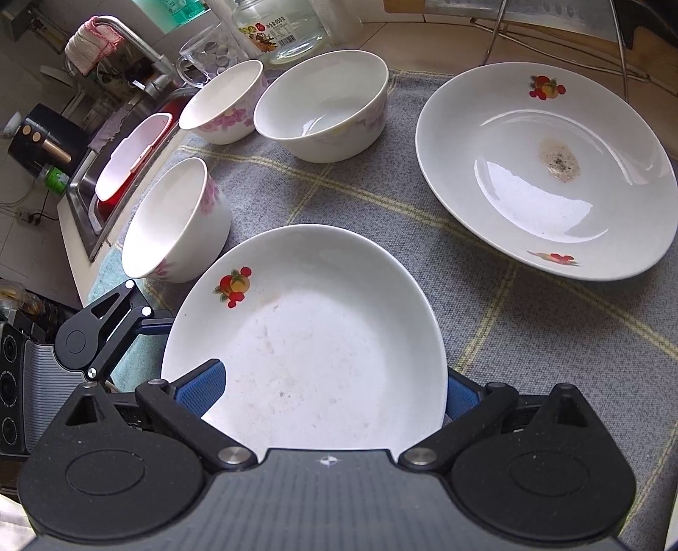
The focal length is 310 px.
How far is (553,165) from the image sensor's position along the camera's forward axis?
156 millimetres

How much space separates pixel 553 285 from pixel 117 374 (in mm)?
368

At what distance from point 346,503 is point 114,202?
565mm

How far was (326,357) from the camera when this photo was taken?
17.6 centimetres

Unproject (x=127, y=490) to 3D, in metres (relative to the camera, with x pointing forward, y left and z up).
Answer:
(0.038, 0.035, -0.035)

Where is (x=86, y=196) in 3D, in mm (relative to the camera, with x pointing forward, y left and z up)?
(679, 692, 266)

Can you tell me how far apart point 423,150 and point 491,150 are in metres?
0.056

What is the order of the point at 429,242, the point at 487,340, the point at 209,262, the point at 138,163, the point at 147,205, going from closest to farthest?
the point at 487,340 < the point at 429,242 < the point at 209,262 < the point at 147,205 < the point at 138,163

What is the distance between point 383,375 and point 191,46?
0.507 metres

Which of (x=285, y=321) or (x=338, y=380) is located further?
(x=285, y=321)

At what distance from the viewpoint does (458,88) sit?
17.9cm

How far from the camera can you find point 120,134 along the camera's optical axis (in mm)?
742

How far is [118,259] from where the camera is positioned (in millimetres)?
331

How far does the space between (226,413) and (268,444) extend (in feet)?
0.123

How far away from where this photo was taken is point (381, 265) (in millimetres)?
155

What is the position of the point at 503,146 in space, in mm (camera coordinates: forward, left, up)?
(176, -119, 97)

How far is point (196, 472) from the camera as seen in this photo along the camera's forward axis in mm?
48

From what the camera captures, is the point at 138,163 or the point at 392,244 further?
the point at 138,163

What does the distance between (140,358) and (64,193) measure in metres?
0.895

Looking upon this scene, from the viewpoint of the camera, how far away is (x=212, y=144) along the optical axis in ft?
1.077

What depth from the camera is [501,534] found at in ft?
0.104

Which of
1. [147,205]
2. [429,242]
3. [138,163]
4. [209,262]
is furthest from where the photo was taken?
[138,163]
